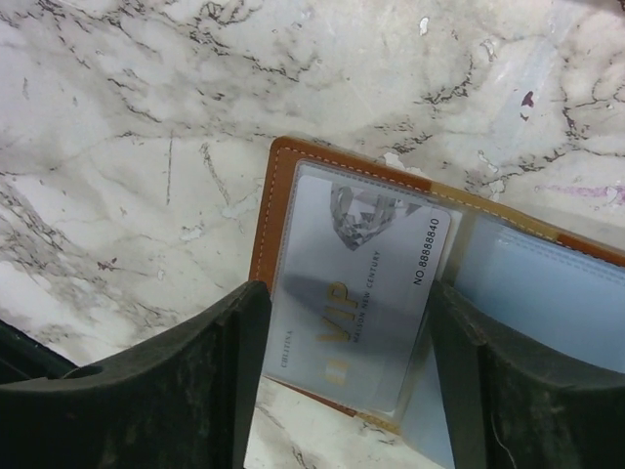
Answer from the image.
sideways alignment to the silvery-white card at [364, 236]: Right by 0.2 inches
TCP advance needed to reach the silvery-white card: 0.3 inches
